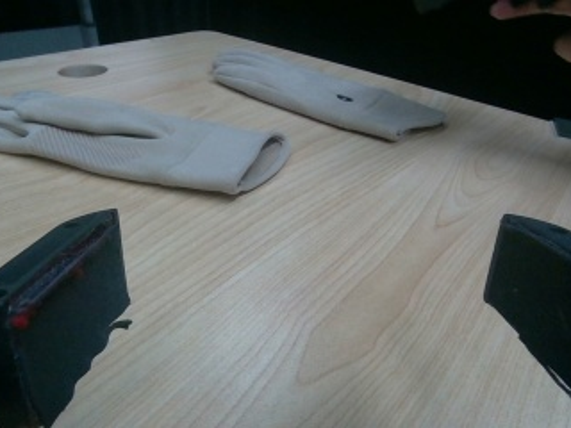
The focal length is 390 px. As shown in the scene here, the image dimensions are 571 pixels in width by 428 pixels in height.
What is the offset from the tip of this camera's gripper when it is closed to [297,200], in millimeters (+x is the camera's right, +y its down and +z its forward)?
(2, -16, 122)

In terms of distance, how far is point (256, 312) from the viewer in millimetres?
163

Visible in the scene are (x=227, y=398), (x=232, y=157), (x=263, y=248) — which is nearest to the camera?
(x=227, y=398)

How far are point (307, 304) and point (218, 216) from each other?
0.250ft

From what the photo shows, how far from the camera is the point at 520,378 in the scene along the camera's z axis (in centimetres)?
14.9

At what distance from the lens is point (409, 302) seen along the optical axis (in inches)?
6.95

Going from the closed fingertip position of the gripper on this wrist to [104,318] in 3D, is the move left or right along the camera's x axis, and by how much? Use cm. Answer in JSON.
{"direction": "left", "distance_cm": 4.3}

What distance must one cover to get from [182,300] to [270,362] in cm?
4.7

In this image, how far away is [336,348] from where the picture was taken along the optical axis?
0.499ft

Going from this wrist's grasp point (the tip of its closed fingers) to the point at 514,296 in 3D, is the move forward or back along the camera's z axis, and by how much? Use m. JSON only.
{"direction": "back", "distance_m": 0.029}

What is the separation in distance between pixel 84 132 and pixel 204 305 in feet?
0.601

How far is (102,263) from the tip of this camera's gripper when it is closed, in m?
0.055

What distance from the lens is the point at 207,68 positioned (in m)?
0.438

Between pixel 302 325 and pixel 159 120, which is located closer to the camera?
pixel 302 325

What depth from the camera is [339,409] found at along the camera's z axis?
0.434ft

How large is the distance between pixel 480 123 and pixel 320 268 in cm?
26.1

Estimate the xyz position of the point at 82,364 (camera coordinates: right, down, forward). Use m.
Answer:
(-0.039, 0.029, 0.073)

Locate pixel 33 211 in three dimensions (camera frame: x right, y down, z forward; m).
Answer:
(-0.138, -0.001, 0.205)

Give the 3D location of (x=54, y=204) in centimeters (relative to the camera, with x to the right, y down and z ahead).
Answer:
(-13.0, -0.5, 21.1)

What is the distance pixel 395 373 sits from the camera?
146mm

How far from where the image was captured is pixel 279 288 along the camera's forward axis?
176 millimetres

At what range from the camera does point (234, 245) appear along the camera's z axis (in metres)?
0.197

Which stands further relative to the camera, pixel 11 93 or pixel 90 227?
pixel 11 93

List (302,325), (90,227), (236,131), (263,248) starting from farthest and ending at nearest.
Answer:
1. (236,131)
2. (263,248)
3. (302,325)
4. (90,227)

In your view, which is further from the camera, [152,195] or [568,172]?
[568,172]

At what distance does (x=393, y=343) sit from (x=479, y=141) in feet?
0.772

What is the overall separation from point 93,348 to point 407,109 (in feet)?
1.095
